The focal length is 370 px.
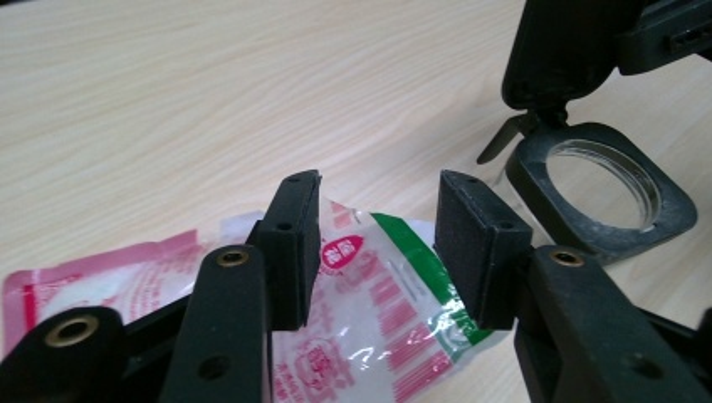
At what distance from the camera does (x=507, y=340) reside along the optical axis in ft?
0.707

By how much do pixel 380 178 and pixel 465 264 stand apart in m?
0.187

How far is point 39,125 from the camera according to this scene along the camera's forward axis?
27.3 cm

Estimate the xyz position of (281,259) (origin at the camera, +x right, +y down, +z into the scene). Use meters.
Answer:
(-0.016, 0.012, 0.078)

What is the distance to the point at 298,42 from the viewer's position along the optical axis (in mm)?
363

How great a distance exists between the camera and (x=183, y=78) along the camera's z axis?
31.8cm

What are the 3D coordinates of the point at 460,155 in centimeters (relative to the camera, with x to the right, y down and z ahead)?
(8.5, -3.8, 29.7)

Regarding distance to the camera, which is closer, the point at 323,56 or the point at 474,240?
the point at 474,240

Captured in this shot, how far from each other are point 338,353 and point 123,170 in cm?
20.8

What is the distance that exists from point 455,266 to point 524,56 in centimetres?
14.6

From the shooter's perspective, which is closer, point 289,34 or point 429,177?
point 429,177

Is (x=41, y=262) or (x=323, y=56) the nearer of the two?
(x=41, y=262)

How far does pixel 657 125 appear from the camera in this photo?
1.126ft

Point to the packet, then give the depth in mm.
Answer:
(378,309), 157 mm

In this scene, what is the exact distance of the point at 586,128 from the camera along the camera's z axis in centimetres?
20.2

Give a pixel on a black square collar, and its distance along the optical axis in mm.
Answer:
[538, 180], 178 mm

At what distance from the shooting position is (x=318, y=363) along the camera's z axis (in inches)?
6.03

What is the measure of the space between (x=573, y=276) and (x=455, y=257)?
0.108 feet

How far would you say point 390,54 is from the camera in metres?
0.366
